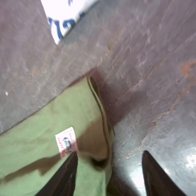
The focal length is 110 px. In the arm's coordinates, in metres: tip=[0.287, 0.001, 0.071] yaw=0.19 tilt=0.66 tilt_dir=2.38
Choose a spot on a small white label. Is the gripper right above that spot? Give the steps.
Small white label: at (66, 143)
Going straight down, the gripper lands at: (124, 138)
Error right in the picture: about -0.095 m
Error up in the picture: about -0.017 m
Picture right, in the arm's axes = (cos(yaw), sin(yaw)) = (cos(0.19), sin(0.19)) = (0.982, 0.189)
Picture up, in the arm's axes = (-sin(yaw), cos(yaw)) = (-0.189, 0.982)
Move = error right * picture right + error up * picture up = -0.095 * (0.982, 0.189) + (-0.017) * (-0.189, 0.982) = (-0.090, -0.035) m
Goal = tip + move = (0.287, 0.001) + (-0.090, -0.035) = (0.197, -0.034) m
Distance to move = sqrt((-0.090)^2 + (-0.035)^2) = 0.097 m
Lined up (within 0.02 m)? 0.097 >= 0.02, so no
